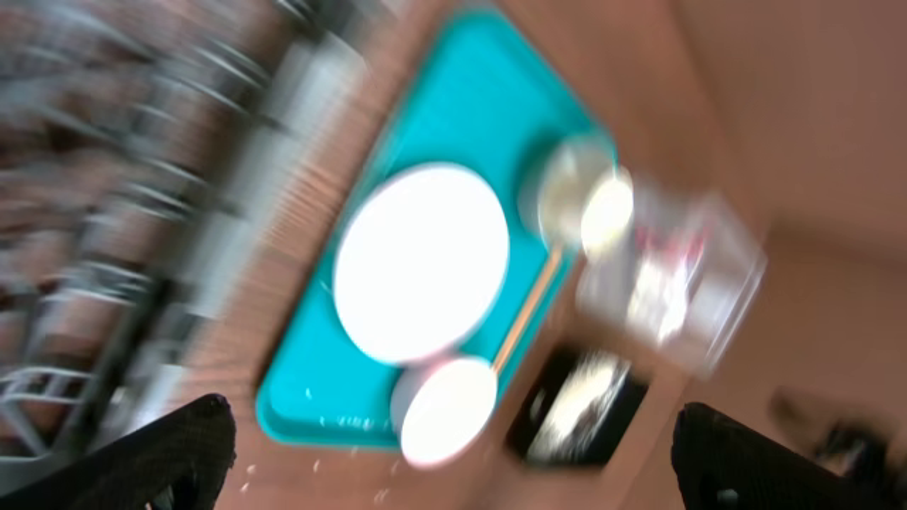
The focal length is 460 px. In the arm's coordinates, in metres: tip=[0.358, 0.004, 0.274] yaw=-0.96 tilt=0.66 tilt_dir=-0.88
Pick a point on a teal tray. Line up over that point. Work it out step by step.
Teal tray: pixel (489, 108)
Spot straight below the gripper: (194, 172)
Gap right in the image ≈ 0.252 m
Gap up in the image ≈ 0.025 m
Image right, in the arm's axes = (cos(yaw), sin(yaw)) = (cos(-0.96), sin(-0.96)) = (0.574, -0.819)
Image up, in the arm's axes = (-sin(yaw), cos(yaw)) = (0.819, 0.574)
Move = gap right * image right + gap up * image up = 0.252 * (0.574, -0.819) + 0.025 * (0.819, 0.574) = (0.165, -0.192) m
Goal = tip + move = (0.358, 0.004) + (0.165, -0.192) = (0.523, -0.188) m
Distance to move = sqrt(0.165^2 + (-0.192)^2) = 0.253 m
Lined up to begin with (within 0.02 m)? 0.253 >= 0.02, so no
